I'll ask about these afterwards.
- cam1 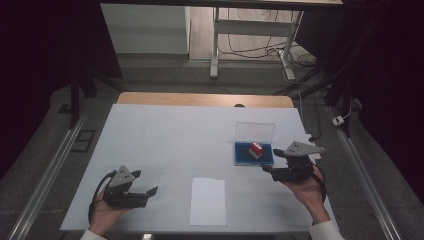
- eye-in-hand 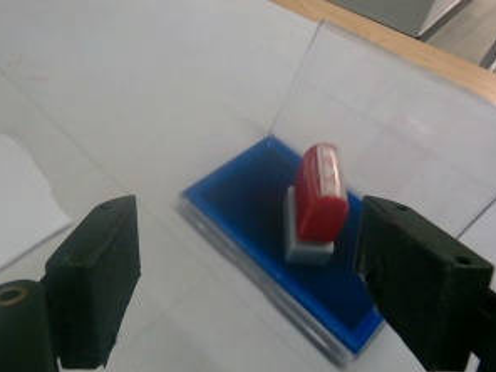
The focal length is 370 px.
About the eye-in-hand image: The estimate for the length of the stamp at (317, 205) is 66 mm.
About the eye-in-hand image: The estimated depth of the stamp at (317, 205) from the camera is 178 mm.
